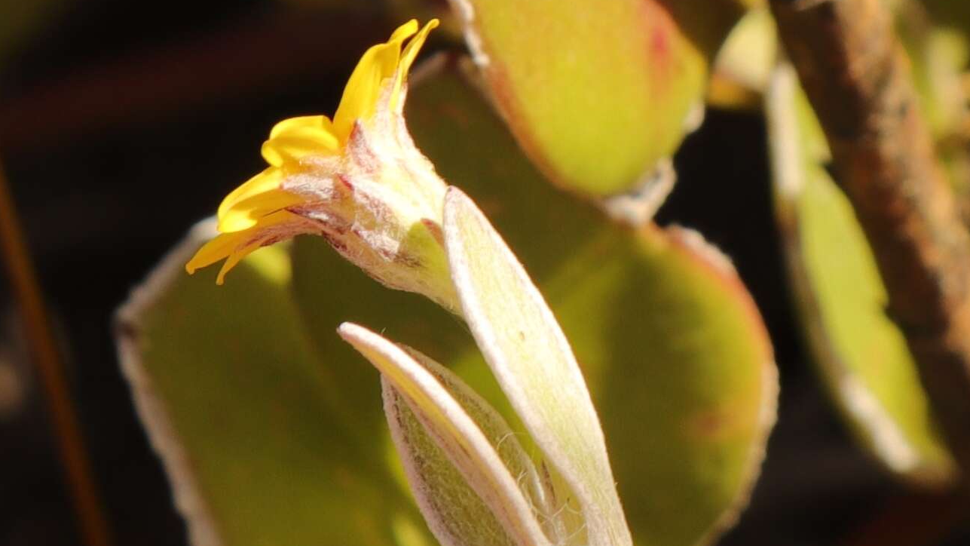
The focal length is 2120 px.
The yellow petal at (368, 81) is how far from the camera?
[a] 12 cm
[b] 7 cm
=> b
What is the distance between the camera and point (166, 228)?
[a] 6 cm
[b] 15 cm
[c] 9 cm
=> b
Distance of the green succulent leaf at (337, 458) from the lens?
[a] 18 cm
[b] 9 cm
=> b
What's the z-distance of point (197, 355) from the camera?
[a] 15 cm
[b] 9 cm
[c] 5 cm
=> b
What's the distance from my viewpoint to point (509, 162)?
[a] 5 cm
[b] 15 cm
[c] 3 cm
[d] 8 cm
=> d
Find the distance between point (576, 32) and the camera.
[a] 8 cm
[b] 12 cm
[c] 19 cm
=> a
Find the distance between point (576, 32) and the yellow petal at (368, 81). Measure in centimeters. Roughly is fine.
=> 1 cm.
Please estimate how far point (166, 228) lies from point (509, 162).
[a] 4 cm
[b] 2 cm
[c] 7 cm
=> c
